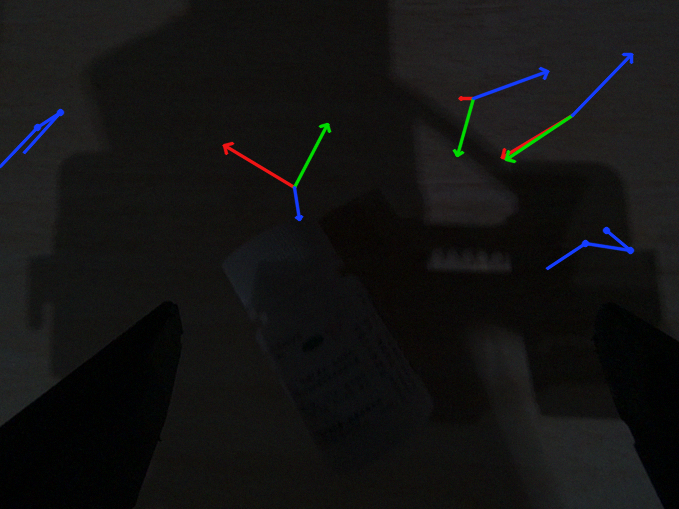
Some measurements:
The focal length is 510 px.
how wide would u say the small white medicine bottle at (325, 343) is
1.0 in.

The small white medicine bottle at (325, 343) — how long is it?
2.1 in.

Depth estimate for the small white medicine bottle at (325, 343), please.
4.2 in.

